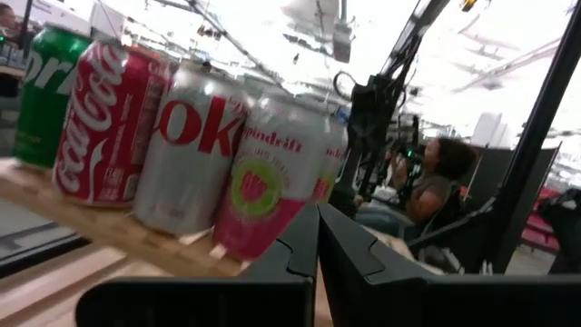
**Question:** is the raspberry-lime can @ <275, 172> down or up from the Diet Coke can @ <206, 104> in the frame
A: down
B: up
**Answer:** A

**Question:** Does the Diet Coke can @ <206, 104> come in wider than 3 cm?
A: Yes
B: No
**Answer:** A

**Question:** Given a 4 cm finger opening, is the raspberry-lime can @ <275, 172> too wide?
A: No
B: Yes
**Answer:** B

